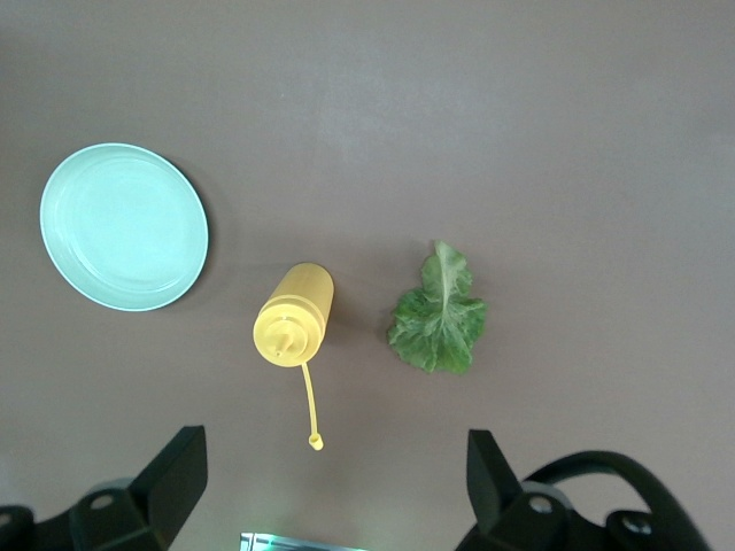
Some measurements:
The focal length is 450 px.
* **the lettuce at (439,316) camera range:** 54.5 cm
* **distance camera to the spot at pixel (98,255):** 54.8 cm
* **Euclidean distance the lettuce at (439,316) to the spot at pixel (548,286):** 14.3 cm
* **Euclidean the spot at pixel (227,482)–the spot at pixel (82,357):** 26.4 cm
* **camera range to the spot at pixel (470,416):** 59.9 cm
